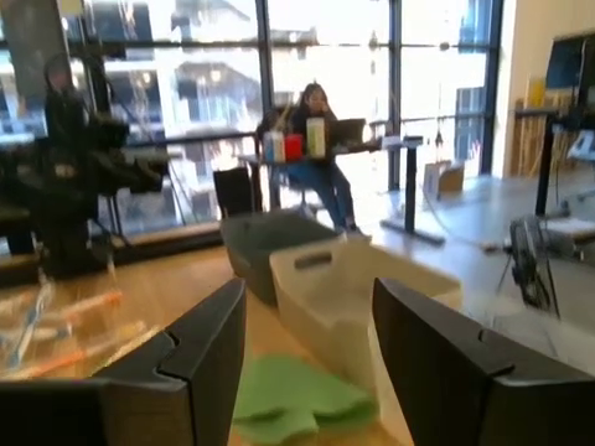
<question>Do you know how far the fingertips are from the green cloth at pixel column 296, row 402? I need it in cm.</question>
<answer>25.4cm.</answer>
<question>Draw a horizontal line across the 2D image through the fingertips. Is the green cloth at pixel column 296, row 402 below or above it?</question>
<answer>Below.</answer>
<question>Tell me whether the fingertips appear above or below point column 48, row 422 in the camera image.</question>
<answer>Above.</answer>
